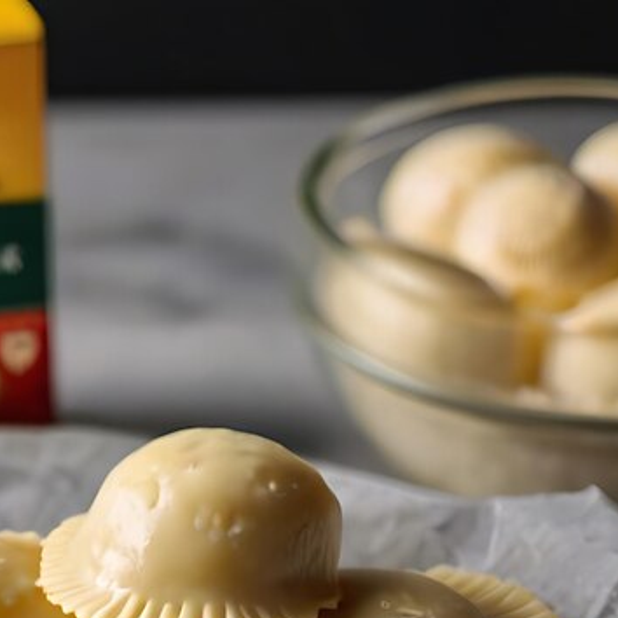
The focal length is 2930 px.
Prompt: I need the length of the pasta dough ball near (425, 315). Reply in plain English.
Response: The span of the pasta dough ball near (425, 315) along its longest direction is 4.9 centimetres.

